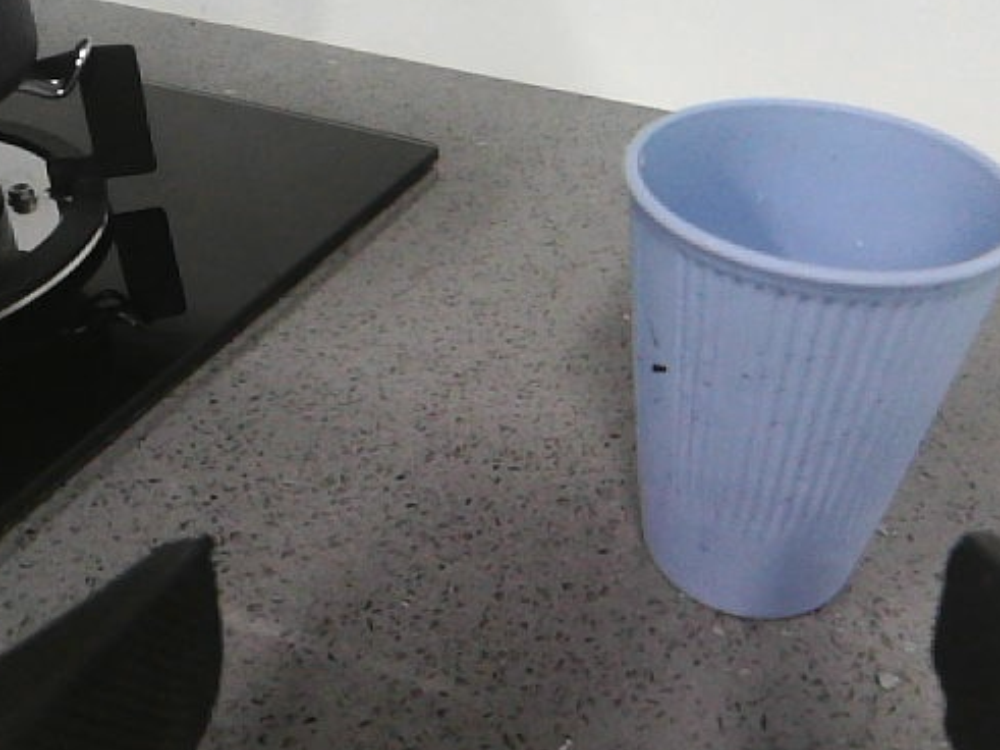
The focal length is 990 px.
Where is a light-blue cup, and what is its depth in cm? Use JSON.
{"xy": [825, 359], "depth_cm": 18.3}
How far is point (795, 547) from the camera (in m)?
0.220
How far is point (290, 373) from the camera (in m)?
0.316
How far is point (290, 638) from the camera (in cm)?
23.4
